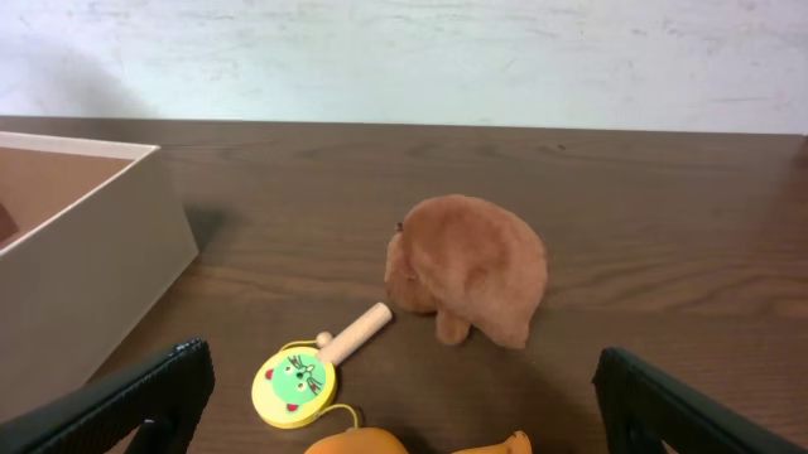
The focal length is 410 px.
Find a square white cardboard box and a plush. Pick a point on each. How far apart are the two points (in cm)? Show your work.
Square white cardboard box: at (99, 246), depth ≈ 25.1 cm
Plush: at (467, 262), depth ≈ 24.5 cm
Offset in the image plane ≈ 22.7 cm
Depth offset = 25.1 - 24.5 = 0.6 cm
Distance = √(offset in the image plane² + depth offset²) = √(22.7² + 0.6²) = 22.7 cm
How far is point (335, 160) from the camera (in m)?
0.498
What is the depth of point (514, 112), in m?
0.579
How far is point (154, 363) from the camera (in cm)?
8.1
